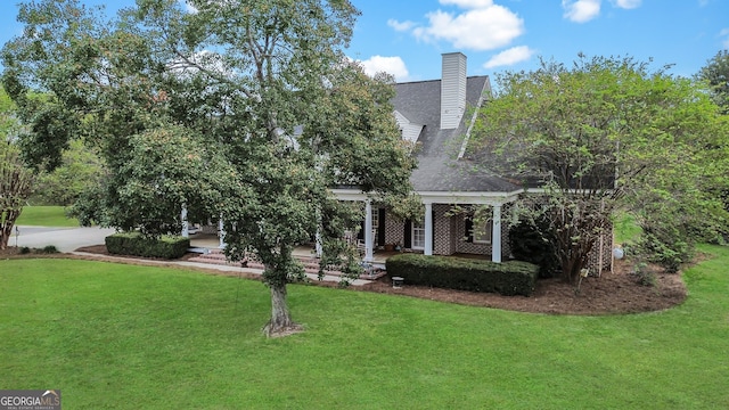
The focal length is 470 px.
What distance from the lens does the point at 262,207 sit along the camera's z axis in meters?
8.53

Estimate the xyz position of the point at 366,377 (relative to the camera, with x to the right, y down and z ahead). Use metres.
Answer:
(0.03, 3.06, 8.30)

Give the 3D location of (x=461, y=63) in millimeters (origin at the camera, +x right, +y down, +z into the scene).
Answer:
(4125, -6007, 19812)

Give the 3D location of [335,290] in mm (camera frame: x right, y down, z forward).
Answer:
(-921, 2728, 14836)

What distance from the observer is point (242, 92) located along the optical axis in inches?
386

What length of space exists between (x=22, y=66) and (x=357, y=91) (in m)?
6.72

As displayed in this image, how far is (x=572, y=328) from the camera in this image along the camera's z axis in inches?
432

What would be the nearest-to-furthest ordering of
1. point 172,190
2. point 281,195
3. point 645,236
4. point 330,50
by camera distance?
point 172,190, point 281,195, point 330,50, point 645,236

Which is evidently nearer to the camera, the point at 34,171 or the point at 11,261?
the point at 34,171

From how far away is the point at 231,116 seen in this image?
31.7ft

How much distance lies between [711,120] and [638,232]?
5.31 meters

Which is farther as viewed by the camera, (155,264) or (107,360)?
(155,264)

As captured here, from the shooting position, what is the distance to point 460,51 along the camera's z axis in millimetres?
19922

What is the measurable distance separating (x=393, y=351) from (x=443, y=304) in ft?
12.9

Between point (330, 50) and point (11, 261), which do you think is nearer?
point (330, 50)

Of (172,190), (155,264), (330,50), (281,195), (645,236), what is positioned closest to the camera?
(172,190)

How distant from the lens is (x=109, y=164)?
369 inches

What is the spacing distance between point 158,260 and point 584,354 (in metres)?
17.5

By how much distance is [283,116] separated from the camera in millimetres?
9562

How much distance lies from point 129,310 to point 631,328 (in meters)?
12.9

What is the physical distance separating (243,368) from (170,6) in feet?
24.0

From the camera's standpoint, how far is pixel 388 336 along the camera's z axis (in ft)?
34.3

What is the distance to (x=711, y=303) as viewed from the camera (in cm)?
1316
